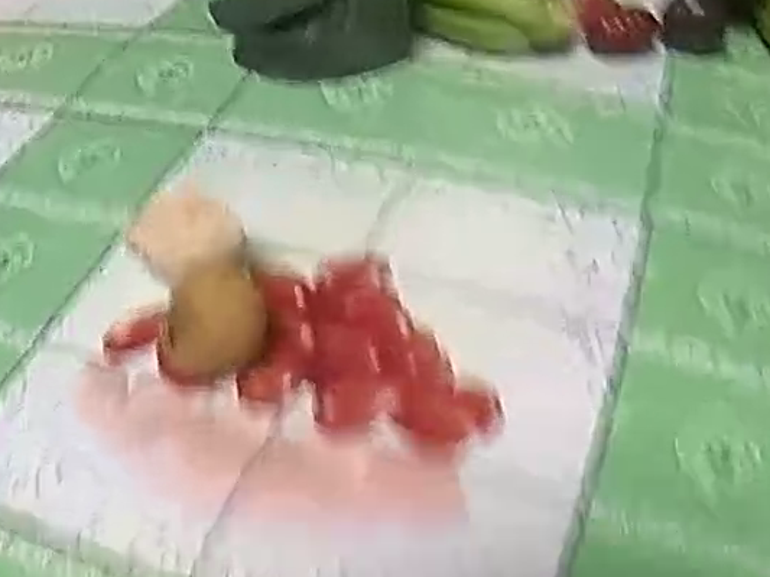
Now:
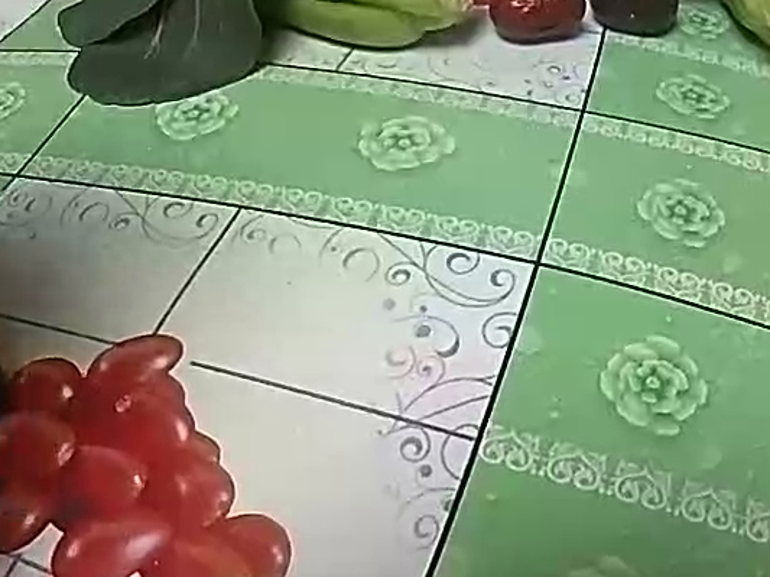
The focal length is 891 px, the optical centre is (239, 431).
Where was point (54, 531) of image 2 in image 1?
[308, 391]
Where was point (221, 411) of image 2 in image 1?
[429, 309]
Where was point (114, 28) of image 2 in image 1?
[272, 18]
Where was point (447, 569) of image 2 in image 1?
[611, 417]
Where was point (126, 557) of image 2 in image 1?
[374, 410]
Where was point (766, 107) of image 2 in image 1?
out of view
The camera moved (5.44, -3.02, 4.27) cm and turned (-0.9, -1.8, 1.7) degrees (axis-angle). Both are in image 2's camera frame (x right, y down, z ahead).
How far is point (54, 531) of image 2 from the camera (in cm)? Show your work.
Match in image 1: (308, 391)
Lens distortion: small
With the camera's turn undone = (308, 391) rotated by (0.9, 1.8, -1.7) degrees = (335, 374)
Shift in x = 335 − 54 = 281 px
Pixels from centre = 335 − 239 = 96 px
Depth = (focal length × move right − pixels from centre × move ahead) / shift = (891 × 5.44 − 96 × 4.27) / 281 = (4847.04 − 409.92) / 281 = 4437.12 / 281 = 15.8 cm
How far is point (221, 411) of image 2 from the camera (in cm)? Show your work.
Match in image 1: (429, 309)
Lens distortion: small
With the camera's turn undone = (429, 309) rotated by (0.9, 1.8, -1.7) degrees = (455, 288)
Shift in x = 455 − 221 = 234 px
Pixels from centre = 455 − 239 = 216 px
Depth = (focal length × move right − pixels from centre × move ahead) / shift = (891 × 5.44 − 216 × 4.27) / 234 = (4847.04 − 922.32) / 234 = 3924.72 / 234 = 16.8 cm
